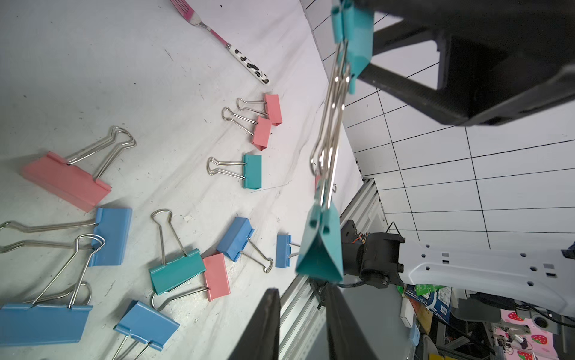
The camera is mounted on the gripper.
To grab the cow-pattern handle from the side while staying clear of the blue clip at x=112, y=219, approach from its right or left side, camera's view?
Right
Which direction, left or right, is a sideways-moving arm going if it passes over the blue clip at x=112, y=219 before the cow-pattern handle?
Right
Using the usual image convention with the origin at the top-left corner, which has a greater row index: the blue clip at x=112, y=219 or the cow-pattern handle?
The blue clip
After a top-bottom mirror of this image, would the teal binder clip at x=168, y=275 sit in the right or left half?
Left
